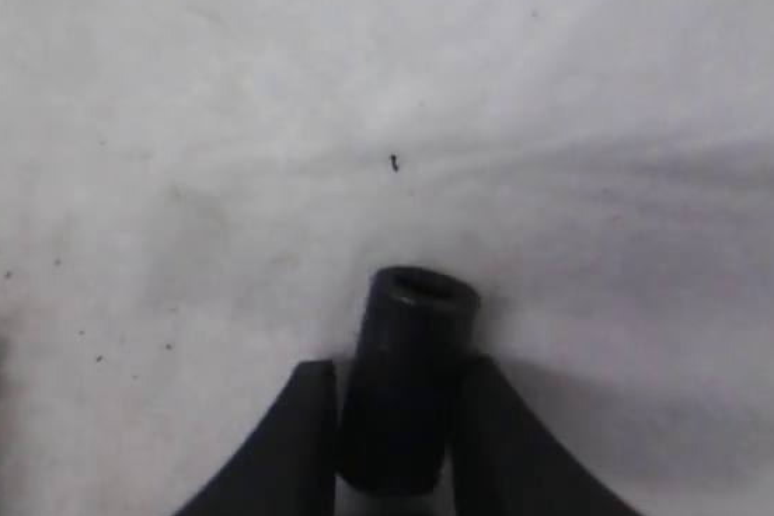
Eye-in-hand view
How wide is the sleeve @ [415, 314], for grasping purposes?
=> 16 millimeters.
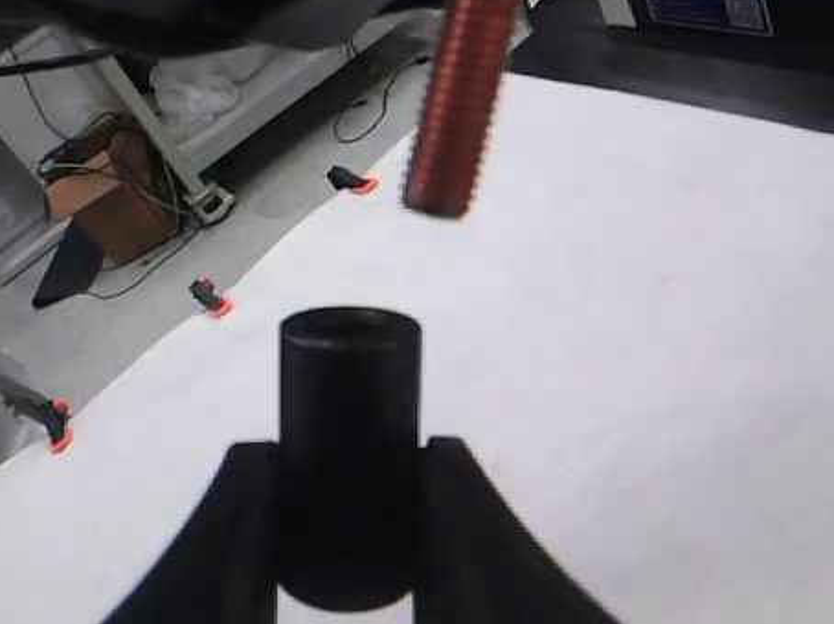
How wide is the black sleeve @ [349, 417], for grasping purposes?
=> 17 millimeters.
